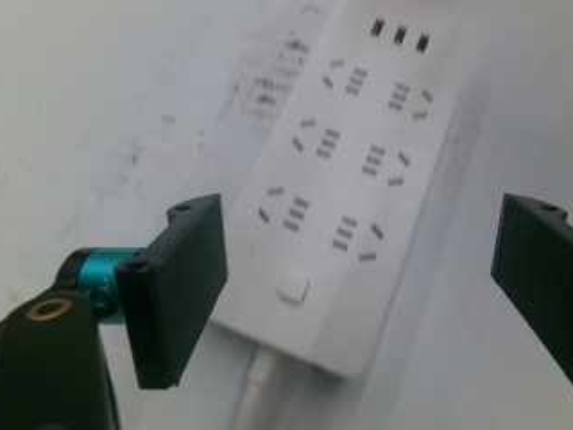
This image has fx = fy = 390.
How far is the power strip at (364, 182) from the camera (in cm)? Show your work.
Real size ≈ 8.3 cm
Edges: (264, 150), (421, 201)
Size in pixels = √((421 - 264)² + (201 - 150)²) = 165 px
Depth = focal length × real size / size in pixels = 390 × 8.3 / 165 = 19.6 cm
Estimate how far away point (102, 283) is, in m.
0.078
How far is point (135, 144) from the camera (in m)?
0.229
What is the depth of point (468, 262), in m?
0.214
